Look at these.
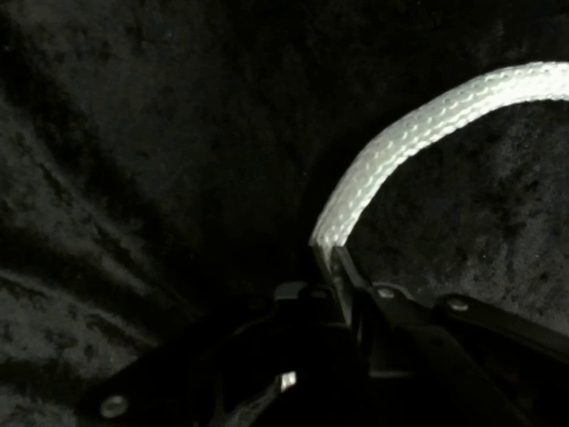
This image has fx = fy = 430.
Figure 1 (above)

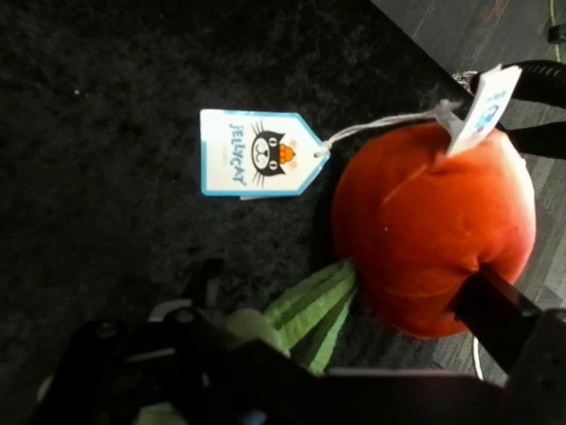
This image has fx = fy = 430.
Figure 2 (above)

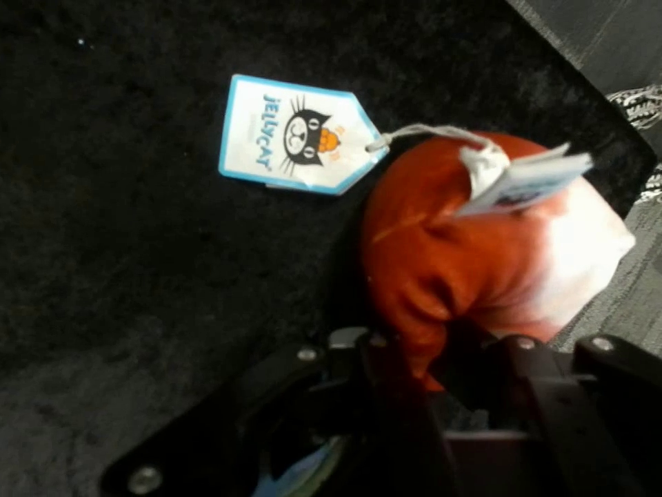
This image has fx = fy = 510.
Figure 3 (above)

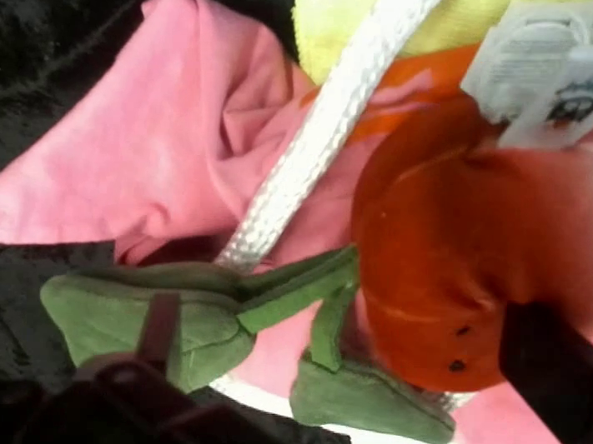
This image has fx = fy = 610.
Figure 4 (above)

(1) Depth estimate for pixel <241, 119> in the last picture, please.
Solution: about 20.7 cm
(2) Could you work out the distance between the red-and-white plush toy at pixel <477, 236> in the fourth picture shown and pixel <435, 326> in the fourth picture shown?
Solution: about 2.6 cm
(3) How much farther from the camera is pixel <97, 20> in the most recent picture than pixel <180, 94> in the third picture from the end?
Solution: 7.8 cm
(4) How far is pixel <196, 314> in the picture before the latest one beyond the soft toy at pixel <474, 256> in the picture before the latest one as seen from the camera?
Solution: about 3.4 cm
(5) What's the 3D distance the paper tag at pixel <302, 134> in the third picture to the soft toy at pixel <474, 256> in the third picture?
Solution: about 7.4 cm
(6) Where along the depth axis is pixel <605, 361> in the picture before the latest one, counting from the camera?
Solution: about 11.9 cm
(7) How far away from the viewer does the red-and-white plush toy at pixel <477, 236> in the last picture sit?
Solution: about 16.1 cm
